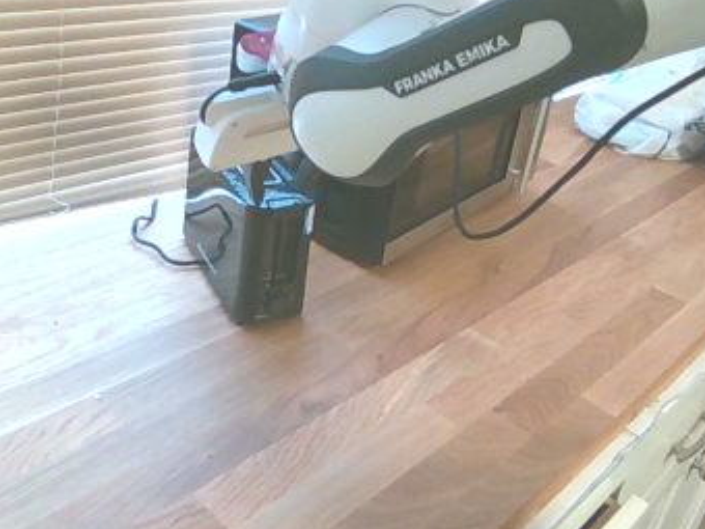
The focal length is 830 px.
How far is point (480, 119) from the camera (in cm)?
48.3
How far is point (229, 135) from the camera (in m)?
0.686
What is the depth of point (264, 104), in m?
0.683
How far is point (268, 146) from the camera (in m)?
0.728
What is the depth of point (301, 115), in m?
0.544
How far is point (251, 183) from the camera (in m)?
0.780
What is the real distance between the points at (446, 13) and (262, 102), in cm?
18.3
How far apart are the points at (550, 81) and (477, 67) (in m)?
0.042
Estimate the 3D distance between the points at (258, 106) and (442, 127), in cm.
22.9
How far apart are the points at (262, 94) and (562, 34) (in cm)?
31.7
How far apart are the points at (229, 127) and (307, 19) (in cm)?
11.9
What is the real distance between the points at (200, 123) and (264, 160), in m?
0.081
